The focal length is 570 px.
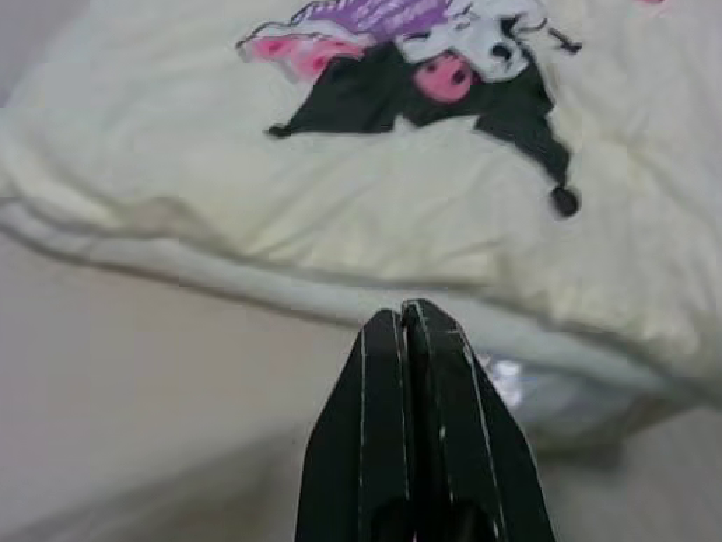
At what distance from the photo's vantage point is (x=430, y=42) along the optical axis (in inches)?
16.84

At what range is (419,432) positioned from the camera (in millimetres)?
80

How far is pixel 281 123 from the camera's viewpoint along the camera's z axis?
1.246ft

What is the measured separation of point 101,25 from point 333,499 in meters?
0.45

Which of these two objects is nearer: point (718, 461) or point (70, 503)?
point (70, 503)

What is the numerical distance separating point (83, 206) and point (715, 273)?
1.312ft

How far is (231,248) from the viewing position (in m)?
0.35

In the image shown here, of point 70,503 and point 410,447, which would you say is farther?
point 70,503

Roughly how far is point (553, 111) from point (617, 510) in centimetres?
63.0

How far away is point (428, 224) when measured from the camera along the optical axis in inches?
13.69

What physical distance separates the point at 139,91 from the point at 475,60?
23.8 cm

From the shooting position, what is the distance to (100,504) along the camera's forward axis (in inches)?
14.23

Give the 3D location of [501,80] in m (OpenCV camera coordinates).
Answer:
(0.102, -0.137, 0.414)

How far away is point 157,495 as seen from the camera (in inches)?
14.50

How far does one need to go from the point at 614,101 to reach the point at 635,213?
0.342 feet

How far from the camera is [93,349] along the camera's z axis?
38.1 cm

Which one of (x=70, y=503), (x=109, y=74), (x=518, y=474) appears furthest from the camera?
(x=109, y=74)

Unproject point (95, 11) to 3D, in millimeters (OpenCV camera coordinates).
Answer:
(-200, -196, 436)

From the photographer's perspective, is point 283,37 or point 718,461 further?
point 718,461

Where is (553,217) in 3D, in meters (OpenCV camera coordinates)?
(0.119, -0.032, 0.353)

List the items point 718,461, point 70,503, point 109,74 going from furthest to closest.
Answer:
point 718,461 > point 109,74 > point 70,503

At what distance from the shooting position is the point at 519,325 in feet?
1.18

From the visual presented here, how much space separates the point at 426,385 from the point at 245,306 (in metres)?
0.31
